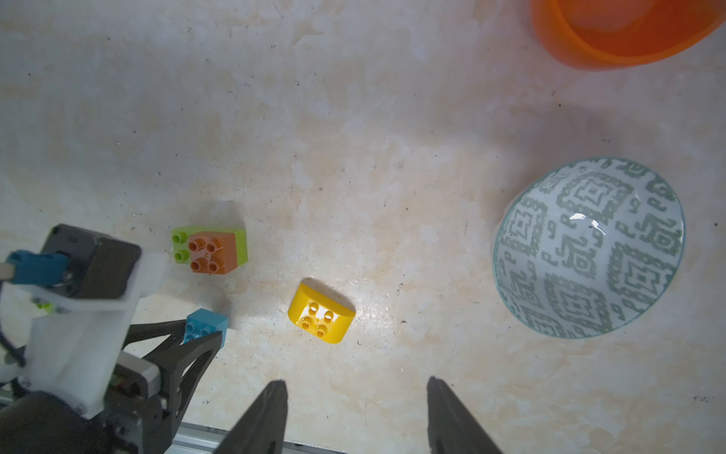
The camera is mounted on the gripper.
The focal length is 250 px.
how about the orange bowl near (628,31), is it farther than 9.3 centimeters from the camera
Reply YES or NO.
YES
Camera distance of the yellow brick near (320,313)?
24.0 centimeters
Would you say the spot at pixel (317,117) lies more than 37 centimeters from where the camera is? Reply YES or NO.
NO
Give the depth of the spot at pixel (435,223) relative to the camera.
23.0 centimeters
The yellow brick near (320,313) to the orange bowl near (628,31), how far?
30.8 centimeters
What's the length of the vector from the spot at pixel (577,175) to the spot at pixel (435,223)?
10.3 centimeters
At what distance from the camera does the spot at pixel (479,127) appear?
20.9 centimeters
